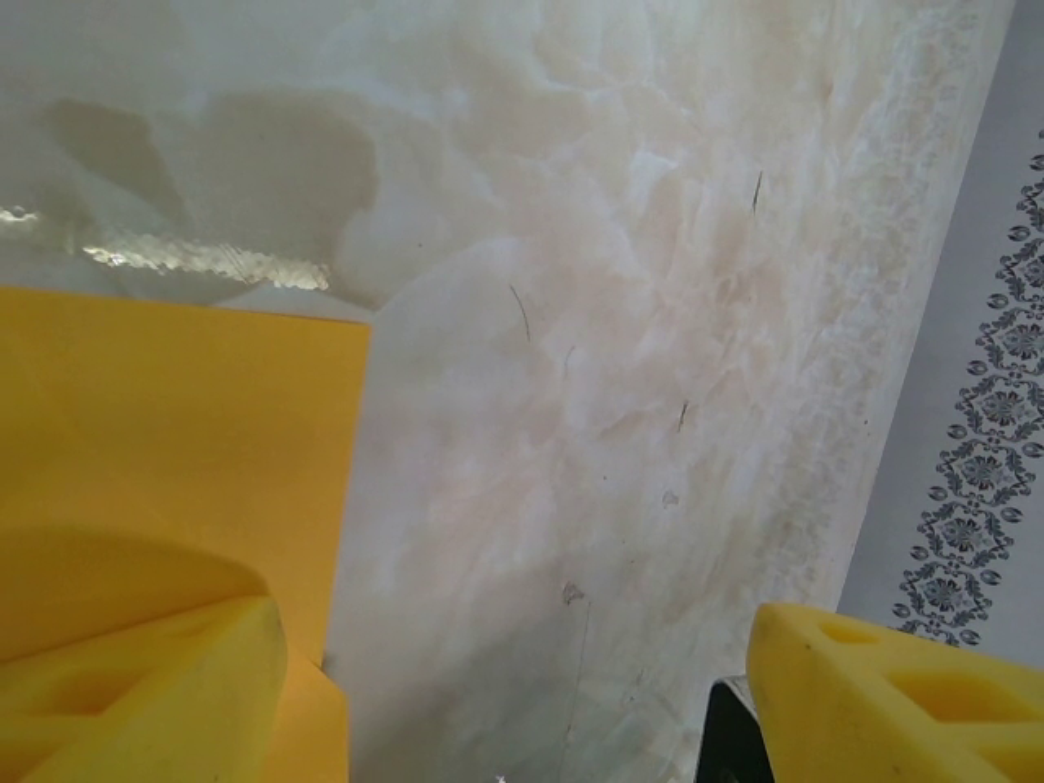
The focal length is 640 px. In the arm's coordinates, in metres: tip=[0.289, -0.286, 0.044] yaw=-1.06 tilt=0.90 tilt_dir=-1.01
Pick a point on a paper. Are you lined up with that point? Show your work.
Paper: at (180, 423)
Spot straight below the gripper: (376, 548)
Gap right in the image ≈ -0.027 m
Gap up in the image ≈ 0.035 m
Image right, in the arm's axes = (cos(yaw), sin(yaw)) = (cos(-1.06), sin(-1.06)) = (0.489, -0.872)
Image up, in the arm's axes = (-sin(yaw), cos(yaw)) = (0.872, 0.489)
Move = gap right × image right + gap up × image up = -0.027 × (0.489, -0.872) + 0.035 × (0.872, 0.489) = (0.017, 0.041) m
Goal = tip + move = (0.289, -0.286) + (0.017, 0.041) = (0.306, -0.245) m
Length of the move = √(0.017² + 0.041²) = 0.044 m
Lined up (within 0.02 m)? 0.044 ≥ 0.02, so no
